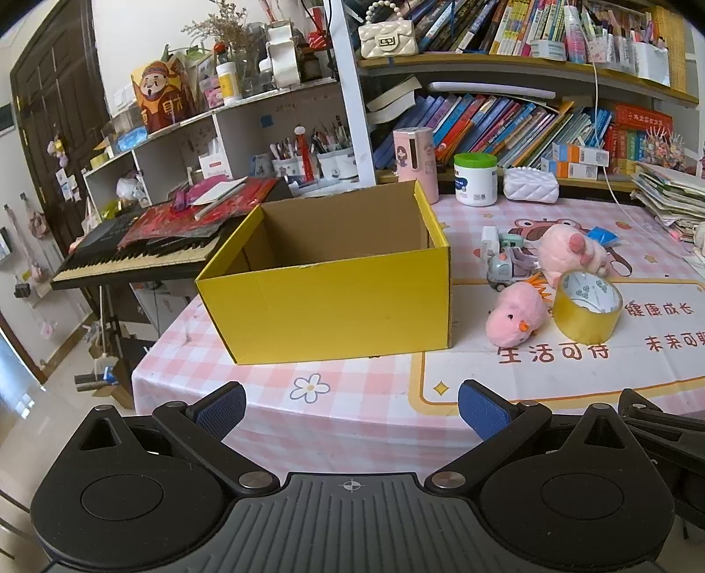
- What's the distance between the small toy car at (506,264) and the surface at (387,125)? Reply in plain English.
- Going straight from the small toy car at (506,264) to the surface at (387,125) covers 54.2 cm.
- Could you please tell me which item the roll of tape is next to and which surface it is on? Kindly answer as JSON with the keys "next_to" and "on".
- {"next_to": "pink chick plush", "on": "table covered with a patterned tablecloth"}
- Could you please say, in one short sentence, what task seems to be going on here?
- The gripper seems to be about to pick up items from the table, perhaps to put them in the open box.
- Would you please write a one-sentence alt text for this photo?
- A two-jawed gripper faces a cluttered table with an open yellow box, plush toys and a roll of tape, with shelves and a musical keyboard behind.
